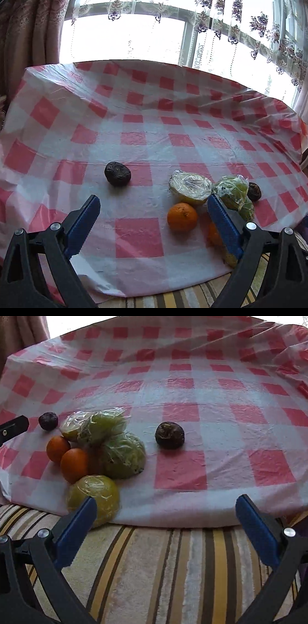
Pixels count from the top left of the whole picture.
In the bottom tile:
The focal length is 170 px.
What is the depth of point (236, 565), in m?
0.110
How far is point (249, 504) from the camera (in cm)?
9.0
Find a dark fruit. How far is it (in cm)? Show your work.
Pixel: (169, 435)
Opposite edges: (154, 435), (184, 435)
Apparent size = 184 - 154 = 30 px
Physical size ≈ 3.7 cm
Distance from the camera = focal length × physical size / apparent size = 170 × 3.7 / 30 = 21.0 cm
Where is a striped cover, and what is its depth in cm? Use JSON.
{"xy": [168, 571], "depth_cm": 10.5}
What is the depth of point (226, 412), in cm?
26.0
